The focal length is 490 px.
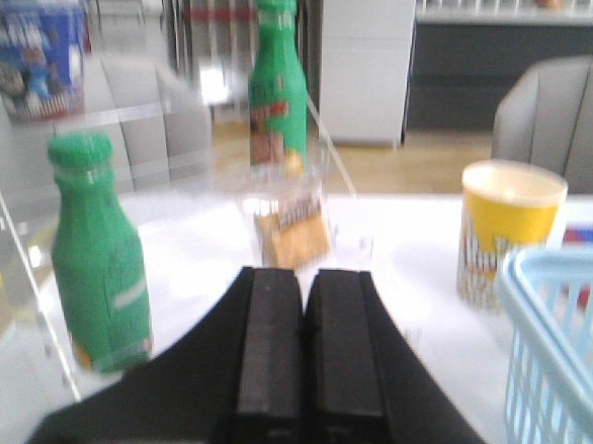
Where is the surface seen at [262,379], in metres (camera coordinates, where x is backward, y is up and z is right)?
(-0.079, -0.024, -0.005)

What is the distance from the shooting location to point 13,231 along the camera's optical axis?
0.393 metres

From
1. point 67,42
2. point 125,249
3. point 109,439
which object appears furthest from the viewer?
point 67,42

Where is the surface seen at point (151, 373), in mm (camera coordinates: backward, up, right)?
(-75, -22, -21)

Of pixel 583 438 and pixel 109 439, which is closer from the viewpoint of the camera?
pixel 109 439

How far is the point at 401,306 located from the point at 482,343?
0.108 metres

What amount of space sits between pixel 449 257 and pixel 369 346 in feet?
2.428

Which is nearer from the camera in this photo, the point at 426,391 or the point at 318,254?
the point at 426,391

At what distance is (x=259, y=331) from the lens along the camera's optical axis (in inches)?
3.55

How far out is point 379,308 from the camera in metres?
0.099

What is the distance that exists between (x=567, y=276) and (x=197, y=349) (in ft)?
1.461

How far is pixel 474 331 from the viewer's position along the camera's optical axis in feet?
2.082

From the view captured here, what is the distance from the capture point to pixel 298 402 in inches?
2.96

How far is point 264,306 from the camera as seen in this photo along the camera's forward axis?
9.8 cm

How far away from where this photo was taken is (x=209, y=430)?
0.064m

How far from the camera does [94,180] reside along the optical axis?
358 mm

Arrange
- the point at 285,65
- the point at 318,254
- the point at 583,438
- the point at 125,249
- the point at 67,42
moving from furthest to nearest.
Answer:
1. the point at 318,254
2. the point at 285,65
3. the point at 67,42
4. the point at 125,249
5. the point at 583,438

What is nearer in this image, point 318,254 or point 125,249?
point 125,249

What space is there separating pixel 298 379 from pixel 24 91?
45.1 centimetres

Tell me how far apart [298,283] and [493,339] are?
582 mm

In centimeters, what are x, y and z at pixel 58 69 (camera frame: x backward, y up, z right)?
(-43.7, 13.5, -21.0)

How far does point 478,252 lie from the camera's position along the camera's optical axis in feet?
2.058

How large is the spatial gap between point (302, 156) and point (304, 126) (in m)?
0.034
